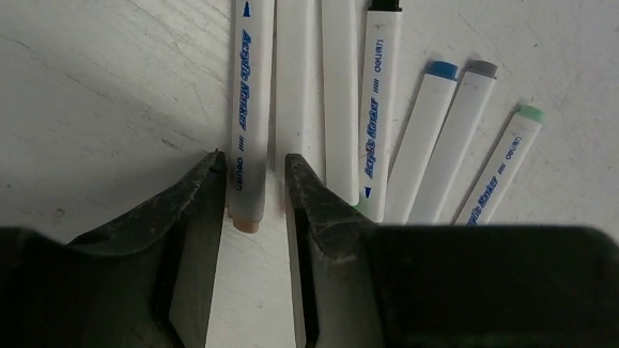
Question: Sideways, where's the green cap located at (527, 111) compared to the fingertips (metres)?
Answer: 0.133 m right

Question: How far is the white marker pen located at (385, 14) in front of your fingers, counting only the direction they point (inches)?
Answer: 1.8 in

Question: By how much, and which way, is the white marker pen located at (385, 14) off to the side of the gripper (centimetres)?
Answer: 4.8 cm right

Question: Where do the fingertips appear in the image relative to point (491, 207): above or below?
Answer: above

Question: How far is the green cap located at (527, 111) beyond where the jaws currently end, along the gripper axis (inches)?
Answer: 2.0 in

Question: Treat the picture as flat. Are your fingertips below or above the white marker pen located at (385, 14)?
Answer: below

